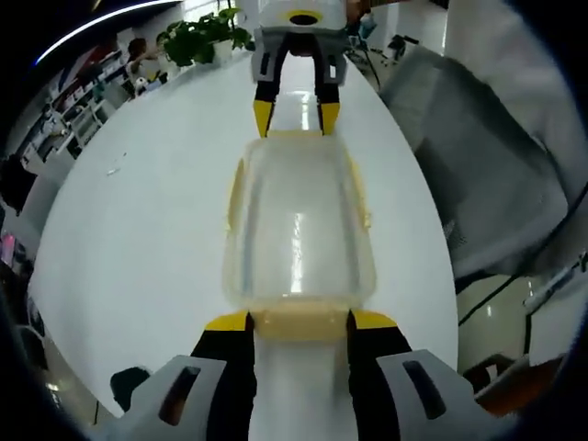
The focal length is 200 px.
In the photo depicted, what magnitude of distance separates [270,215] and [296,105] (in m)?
0.253

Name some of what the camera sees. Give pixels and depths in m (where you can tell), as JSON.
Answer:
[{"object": "clear container", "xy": [298, 234]}, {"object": "yellow end latch", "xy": [298, 322], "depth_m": 0.112}, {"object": "white table", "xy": [138, 230], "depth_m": 0.204}]

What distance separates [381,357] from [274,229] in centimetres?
15.4

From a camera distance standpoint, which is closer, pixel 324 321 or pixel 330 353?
pixel 324 321

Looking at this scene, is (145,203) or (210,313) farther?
(145,203)

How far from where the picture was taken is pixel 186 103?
1.270 ft

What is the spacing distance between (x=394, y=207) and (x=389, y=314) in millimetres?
123

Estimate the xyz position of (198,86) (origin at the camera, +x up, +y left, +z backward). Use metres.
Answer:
(0.426, 0.317, -0.447)

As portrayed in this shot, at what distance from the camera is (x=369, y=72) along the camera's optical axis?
2.429 m

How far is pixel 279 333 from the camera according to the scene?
0.364 feet

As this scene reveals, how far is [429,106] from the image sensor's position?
252 mm

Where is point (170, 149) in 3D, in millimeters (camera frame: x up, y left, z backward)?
(132, 236, -284)

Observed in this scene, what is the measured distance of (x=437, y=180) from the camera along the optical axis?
0.784ft

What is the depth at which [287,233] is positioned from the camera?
0.189 meters

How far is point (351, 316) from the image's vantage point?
100mm

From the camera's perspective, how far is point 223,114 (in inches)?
12.84

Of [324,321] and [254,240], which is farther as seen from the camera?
[254,240]

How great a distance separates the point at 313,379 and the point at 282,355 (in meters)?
0.038
